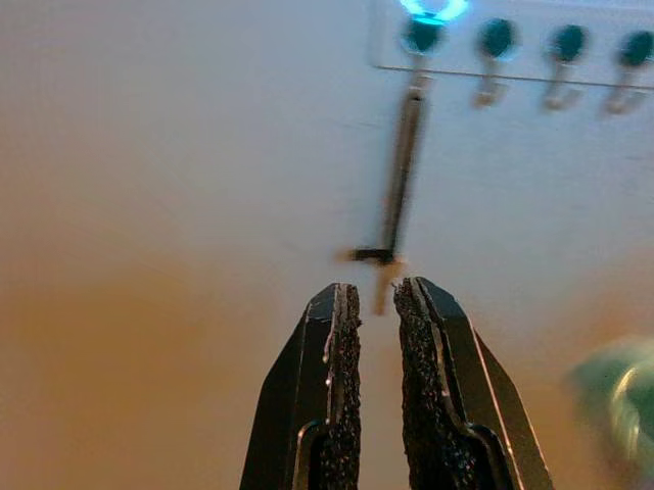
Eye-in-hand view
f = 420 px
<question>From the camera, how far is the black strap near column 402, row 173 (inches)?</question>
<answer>The depth of the black strap near column 402, row 173 is 9.4 in.</answer>
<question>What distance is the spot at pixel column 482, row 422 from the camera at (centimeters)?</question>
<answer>The z-distance from the camera to the spot at pixel column 482, row 422 is 6.4 cm.</answer>
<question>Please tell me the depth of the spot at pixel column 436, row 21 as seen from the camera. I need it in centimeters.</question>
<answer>The spot at pixel column 436, row 21 has a depth from the camera of 21.1 cm.</answer>
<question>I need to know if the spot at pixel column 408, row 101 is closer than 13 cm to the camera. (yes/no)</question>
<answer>No.</answer>
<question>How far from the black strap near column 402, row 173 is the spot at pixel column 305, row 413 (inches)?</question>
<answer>A string stretched from the spot at pixel column 305, row 413 to the black strap near column 402, row 173 would measure 7.6 in.</answer>
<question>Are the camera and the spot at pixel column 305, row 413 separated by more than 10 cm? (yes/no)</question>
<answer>No.</answer>
